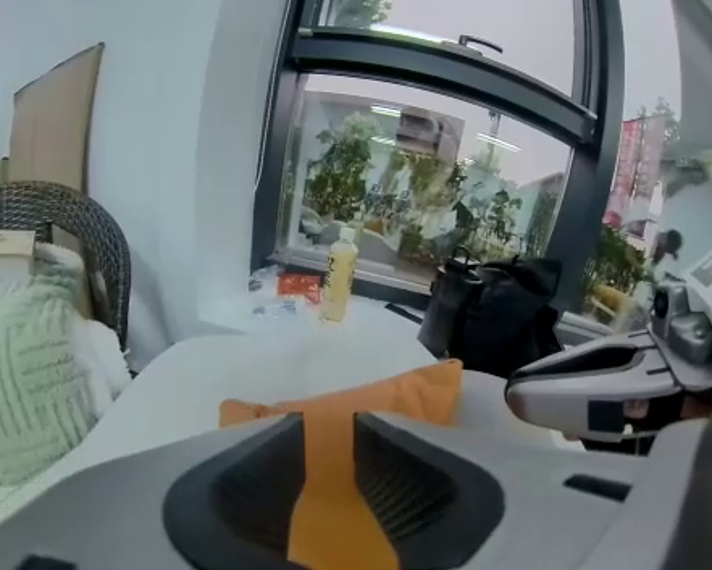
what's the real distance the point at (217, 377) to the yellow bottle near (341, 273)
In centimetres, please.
~34.0 cm

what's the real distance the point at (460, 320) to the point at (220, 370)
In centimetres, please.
~42.2 cm

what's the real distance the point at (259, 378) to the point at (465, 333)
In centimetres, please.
~37.3 cm

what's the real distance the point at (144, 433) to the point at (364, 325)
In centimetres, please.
~48.5 cm

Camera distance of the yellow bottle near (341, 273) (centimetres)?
~50.5 cm

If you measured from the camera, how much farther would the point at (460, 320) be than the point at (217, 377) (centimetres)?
~25.8 cm

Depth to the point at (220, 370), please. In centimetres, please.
~20.7 cm

